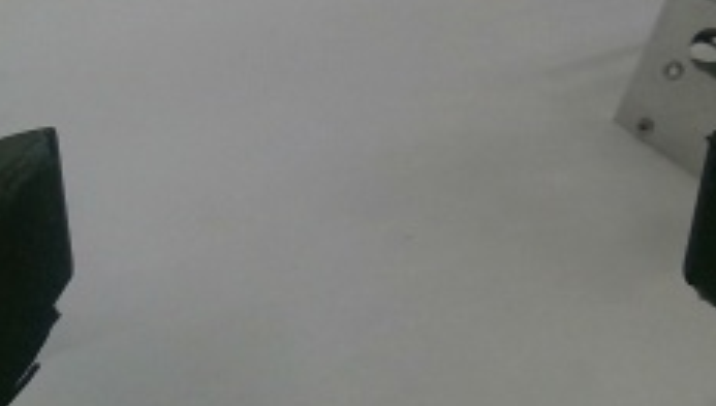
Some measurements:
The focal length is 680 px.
1. What is the Euclidean distance between pixel <410, 277> and pixel <667, 212> in centimeters? No need to be exact.
12 centimeters
2. What's the depth to pixel <410, 277> in centimeters? No need to be exact.
24 centimeters
3. which one is more distant pixel <667, 212> or pixel <320, 299>
pixel <667, 212>
4. Is pixel <438, 181> or is pixel <472, 63> the farther one from the camera?
pixel <472, 63>
5. Depth of pixel <320, 100> from the viewer in centimeters? No need to be exact.
31 centimeters
